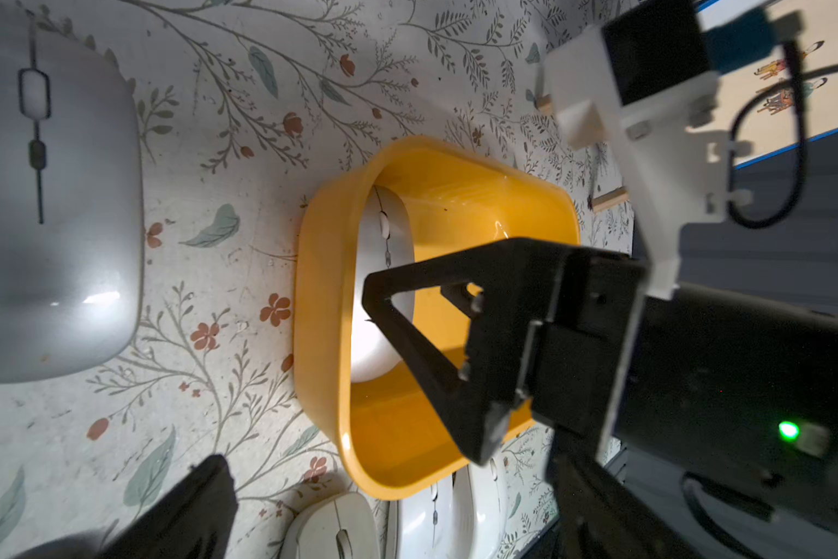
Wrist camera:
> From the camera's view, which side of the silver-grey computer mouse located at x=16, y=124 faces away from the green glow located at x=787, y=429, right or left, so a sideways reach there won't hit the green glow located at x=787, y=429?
left
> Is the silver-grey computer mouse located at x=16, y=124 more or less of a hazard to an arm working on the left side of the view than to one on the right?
more
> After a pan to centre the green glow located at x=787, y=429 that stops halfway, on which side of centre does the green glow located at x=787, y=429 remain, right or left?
right
